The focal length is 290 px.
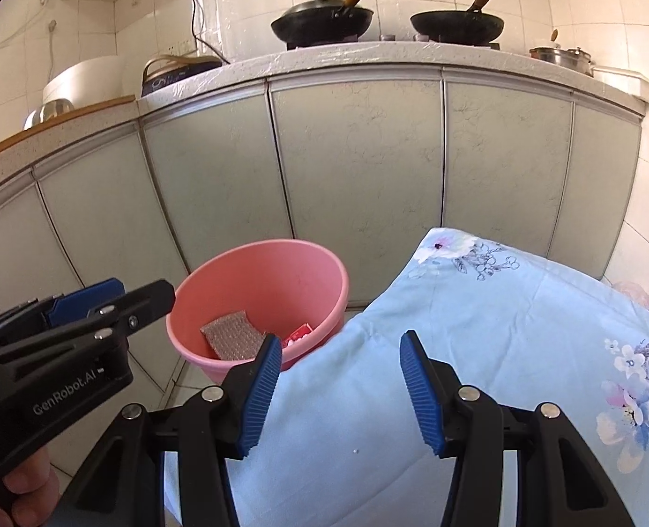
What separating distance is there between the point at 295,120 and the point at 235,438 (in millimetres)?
657

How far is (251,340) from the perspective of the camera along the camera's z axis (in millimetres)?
404

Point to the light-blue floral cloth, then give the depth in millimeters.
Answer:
(503,354), 217 millimeters

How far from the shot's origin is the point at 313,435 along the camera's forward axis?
18.9 centimetres

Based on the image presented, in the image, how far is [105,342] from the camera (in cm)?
6.9

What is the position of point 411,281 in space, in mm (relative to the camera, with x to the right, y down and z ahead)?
(95, 20, 308)

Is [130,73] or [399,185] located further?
[130,73]

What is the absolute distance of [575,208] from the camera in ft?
2.059

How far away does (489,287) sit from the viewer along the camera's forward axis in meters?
0.289

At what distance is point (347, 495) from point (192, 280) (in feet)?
1.064

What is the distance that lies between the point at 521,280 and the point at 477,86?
0.499 metres

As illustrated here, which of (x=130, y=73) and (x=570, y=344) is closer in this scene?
(x=570, y=344)

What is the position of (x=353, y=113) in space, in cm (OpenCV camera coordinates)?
(6.1, -33.8, 58.2)

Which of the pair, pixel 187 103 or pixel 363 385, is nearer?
pixel 363 385

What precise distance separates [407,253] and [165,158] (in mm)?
726

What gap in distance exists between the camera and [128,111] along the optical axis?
537mm

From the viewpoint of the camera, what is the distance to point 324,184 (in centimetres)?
68.9

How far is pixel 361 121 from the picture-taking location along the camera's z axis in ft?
1.942
